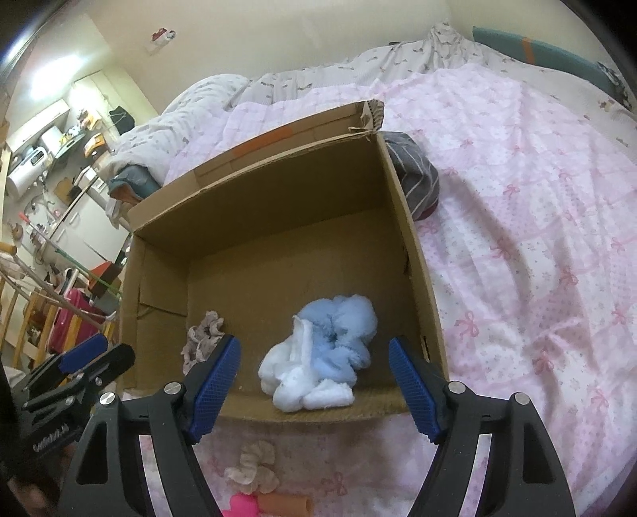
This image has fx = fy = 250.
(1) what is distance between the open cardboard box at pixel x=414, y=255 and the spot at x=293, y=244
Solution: 15.9cm.
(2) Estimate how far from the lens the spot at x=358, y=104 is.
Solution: 26.6cm.
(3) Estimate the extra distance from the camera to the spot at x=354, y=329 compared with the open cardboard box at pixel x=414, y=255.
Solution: 4.2cm.
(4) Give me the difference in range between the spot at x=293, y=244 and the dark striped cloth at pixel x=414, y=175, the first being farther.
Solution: 4.2cm.
